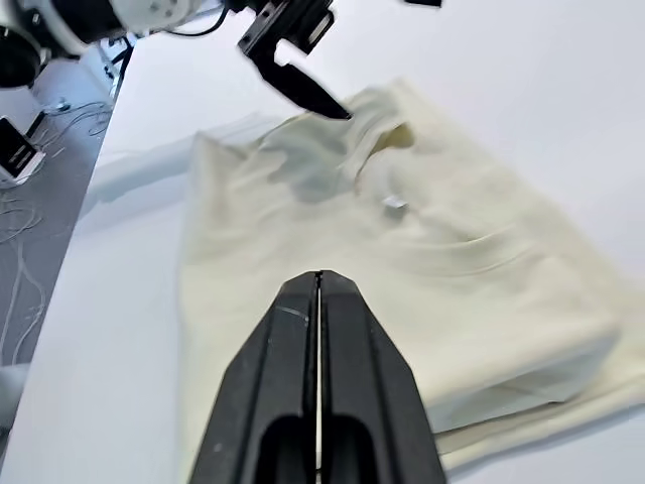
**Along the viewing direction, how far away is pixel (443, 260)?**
I'd estimate 17.3 cm.

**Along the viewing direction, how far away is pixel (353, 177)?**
I'd estimate 23.4 cm.

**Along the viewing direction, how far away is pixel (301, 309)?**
I'd estimate 7.1 cm.

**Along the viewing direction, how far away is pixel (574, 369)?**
I'd estimate 12.6 cm.

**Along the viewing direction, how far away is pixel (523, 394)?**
I'd estimate 13.1 cm.

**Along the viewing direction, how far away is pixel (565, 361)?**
I'd estimate 12.5 cm.

